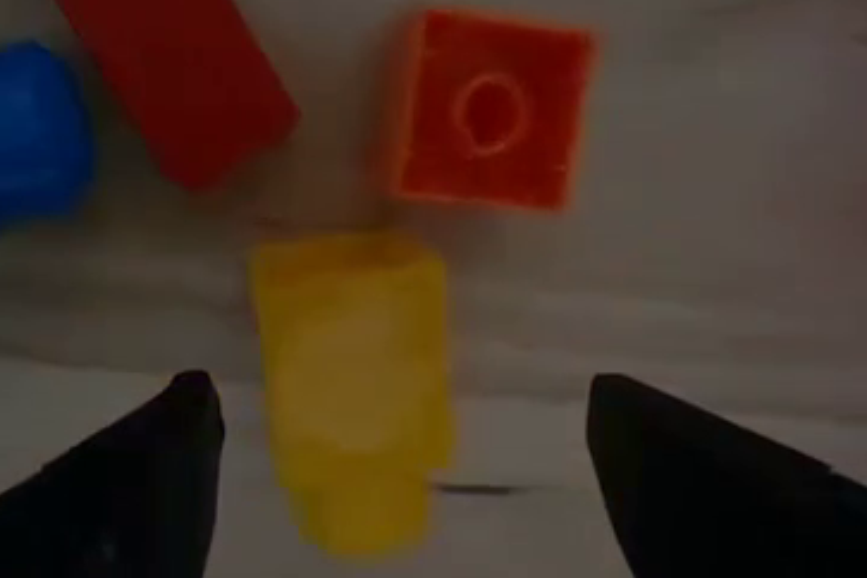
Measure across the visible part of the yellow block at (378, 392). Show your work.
Real size ≈ 3.2 cm
Endpoints: (267, 403), (448, 386)
Size in the image = √((448 - 267)² + (403 - 386)²) = 182 px
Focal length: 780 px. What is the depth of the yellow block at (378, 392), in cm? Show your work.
Depth = focal length × real size / size in the image = 780 × 3.2 / 182 = 13.7 cm
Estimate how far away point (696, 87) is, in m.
0.163
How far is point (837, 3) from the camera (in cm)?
16.4
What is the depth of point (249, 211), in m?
0.153
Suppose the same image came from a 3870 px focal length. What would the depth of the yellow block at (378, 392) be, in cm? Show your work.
Depth = focal length × real size / size in the image = 3870 × 3.2 / 182 = 68.0 cm
